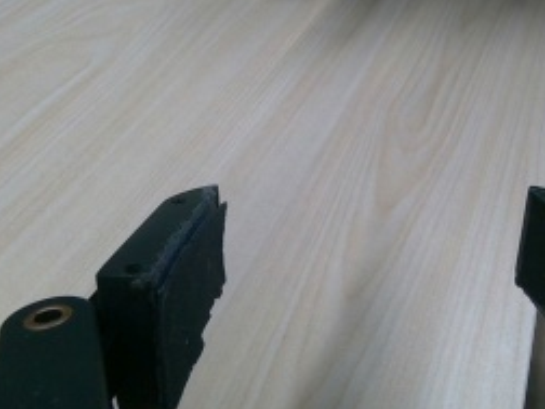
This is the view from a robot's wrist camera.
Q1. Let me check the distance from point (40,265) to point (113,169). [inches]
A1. approximately 1.9 inches

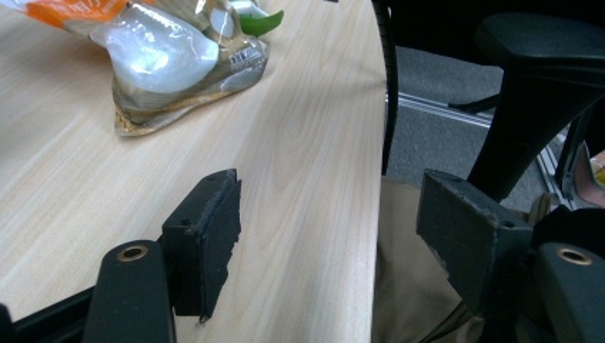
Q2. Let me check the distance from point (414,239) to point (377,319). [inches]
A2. approximately 2.9 inches

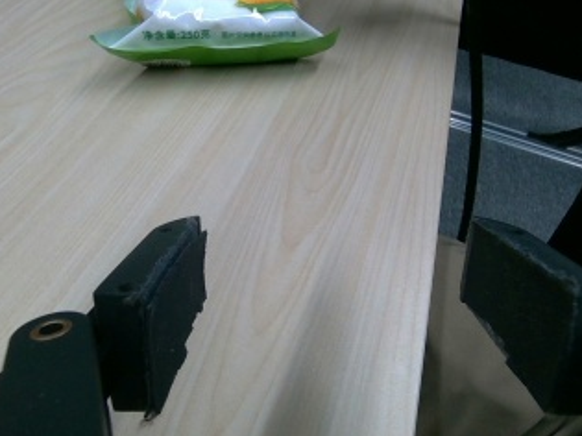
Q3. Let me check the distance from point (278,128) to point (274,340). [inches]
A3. approximately 5.1 inches

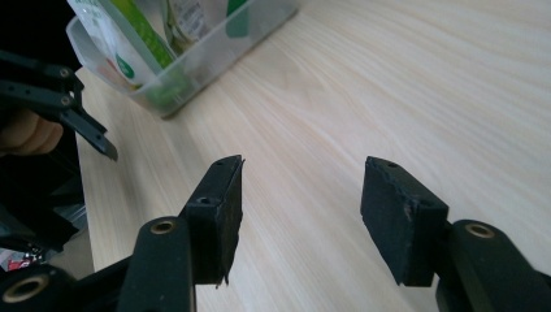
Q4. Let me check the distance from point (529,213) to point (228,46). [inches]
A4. approximately 11.3 inches

